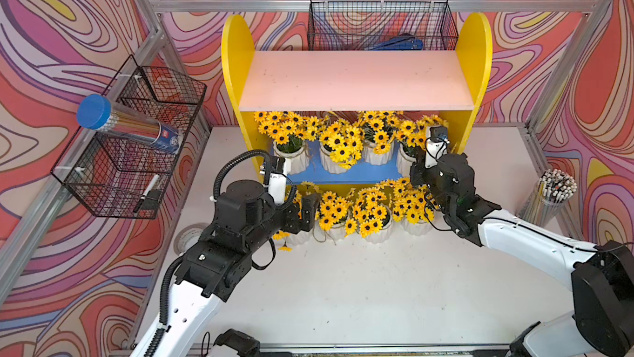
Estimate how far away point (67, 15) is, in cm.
66.4
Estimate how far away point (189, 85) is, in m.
0.868
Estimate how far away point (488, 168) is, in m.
1.111
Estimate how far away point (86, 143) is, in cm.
66.8
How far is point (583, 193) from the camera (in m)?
1.005
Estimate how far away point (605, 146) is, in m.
0.904
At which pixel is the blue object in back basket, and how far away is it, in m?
(405, 42), 0.903 m
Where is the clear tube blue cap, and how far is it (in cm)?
(95, 112), 64.0 cm
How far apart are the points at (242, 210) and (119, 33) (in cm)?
62.7
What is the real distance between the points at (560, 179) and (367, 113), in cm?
51.0
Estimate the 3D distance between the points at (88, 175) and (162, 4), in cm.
48.7
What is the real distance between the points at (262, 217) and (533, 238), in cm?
43.2
